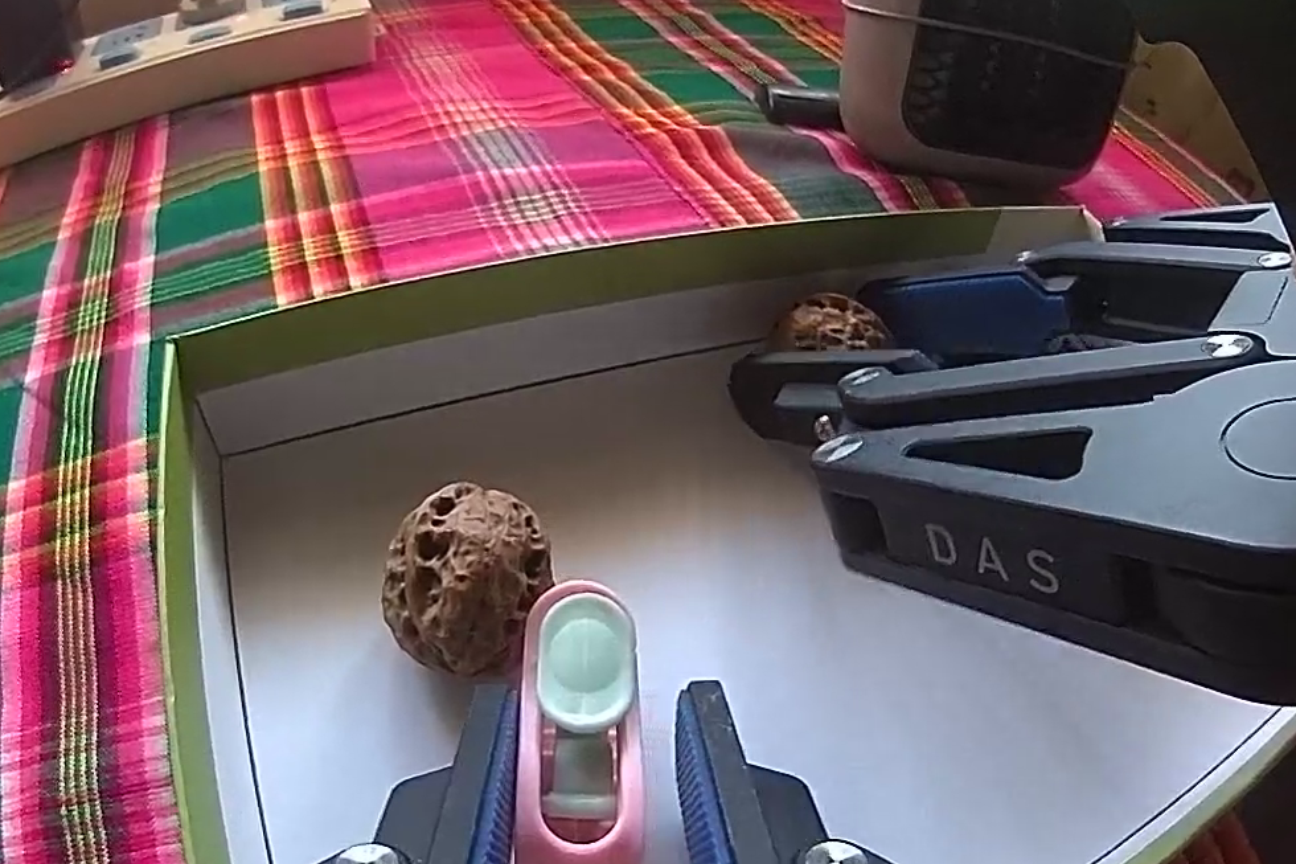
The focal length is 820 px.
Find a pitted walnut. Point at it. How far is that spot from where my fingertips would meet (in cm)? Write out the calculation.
Where the fingertips would meet: pixel (592, 713), depth ≈ 13.1 cm
Pitted walnut: pixel (464, 577), depth ≈ 12.1 cm
Ahead = object depth - fingertip depth = 12.1 - 13.1 = -1.0 cm
Right of the fingertips ≈ -1.9 cm
Down from the fingertips ≈ -2.3 cm
Straight-line distance = √(ahead² + right² + down²) = √((-1.0)² + (-1.9)² + (-2.3)²) = 3.1 cm
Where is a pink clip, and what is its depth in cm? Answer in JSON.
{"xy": [582, 798], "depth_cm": 10.7}
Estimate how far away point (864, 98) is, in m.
0.245
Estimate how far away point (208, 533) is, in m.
0.138
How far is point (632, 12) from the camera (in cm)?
36.4
